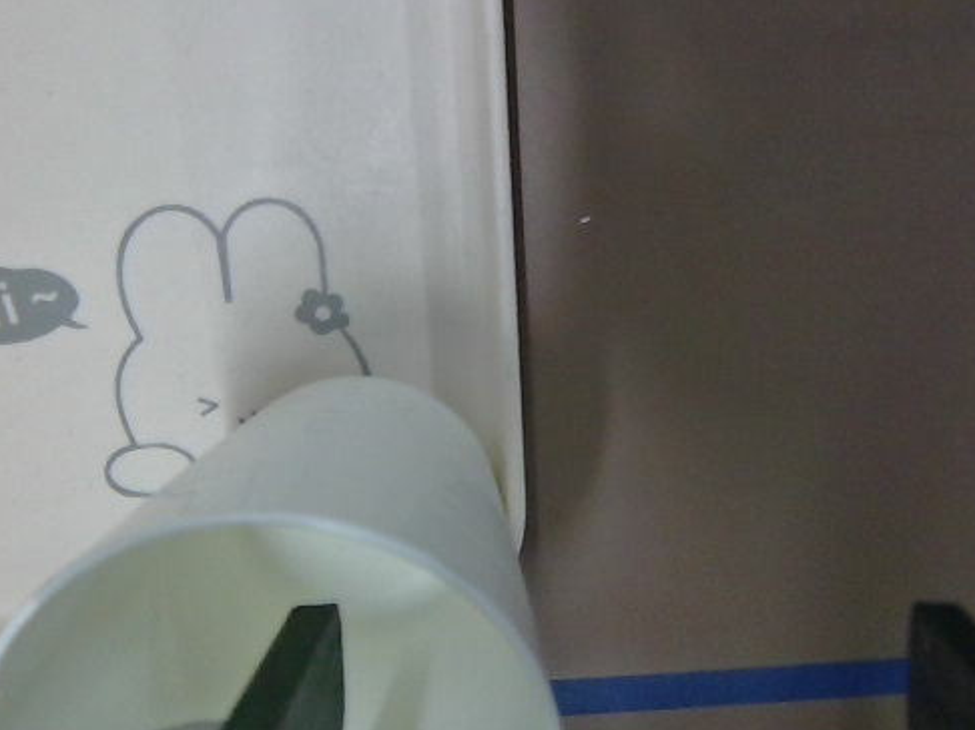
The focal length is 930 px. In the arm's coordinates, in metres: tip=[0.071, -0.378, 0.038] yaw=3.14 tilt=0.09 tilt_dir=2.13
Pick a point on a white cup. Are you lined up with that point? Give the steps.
White cup: pixel (354, 496)
Spot straight below the gripper: (608, 502)
Error right in the image ≈ -0.042 m
Error up in the image ≈ 0.035 m
Image right, in the arm's axes = (cos(yaw), sin(yaw)) = (cos(3.14), sin(3.14)) = (-1.000, 0.002)
Image up, in the arm's axes = (-sin(yaw), cos(yaw)) = (-0.002, -1.000)
Move = error right × image right + error up × image up = -0.042 × (-1.000, 0.002) + 0.035 × (-0.002, -1.000) = (0.042, -0.035) m
New position = tip + move = (0.071, -0.378) + (0.042, -0.035) = (0.113, -0.413) m
Distance to move = √(0.042² + (-0.035)²) = 0.055 m
Lined up (within 0.02 m)? 0.055 ≥ 0.02, so no
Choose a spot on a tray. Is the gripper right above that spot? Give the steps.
Tray: pixel (211, 185)
Spot straight below the gripper: (608, 502)
Error right in the image ≈ -0.079 m
Error up in the image ≈ 0.074 m
Image right, in the arm's axes = (cos(yaw), sin(yaw)) = (cos(3.14), sin(3.14)) = (-1.000, 0.002)
Image up, in the arm's axes = (-sin(yaw), cos(yaw)) = (-0.002, -1.000)
Move = error right × image right + error up × image up = -0.079 × (-1.000, 0.002) + 0.074 × (-0.002, -1.000) = (0.079, -0.074) m
New position = tip + move = (0.071, -0.378) + (0.079, -0.074) = (0.150, -0.452) m
Distance to move = √(0.079² + (-0.074)²) = 0.108 m
Lined up (within 0.02 m)? 0.108 ≥ 0.02, so no
